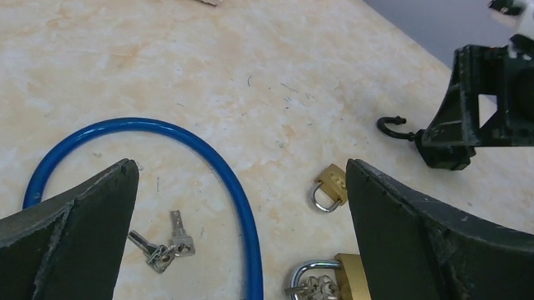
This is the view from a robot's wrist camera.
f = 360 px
Operator: Work out how far the gripper fingertips are from the key @ 180,241.
[1] 7.4 cm
[2] 16.3 cm
Robot: 2
Operator: I want to know how far the small brass padlock @ 331,179 is from the camera.
[1] 36.7 cm
[2] 17.2 cm
Robot: 1
Operator: how much left or right till im lined up with the small brass padlock @ 331,179
[1] right by 9.3 cm
[2] left by 9.3 cm
Robot: 1
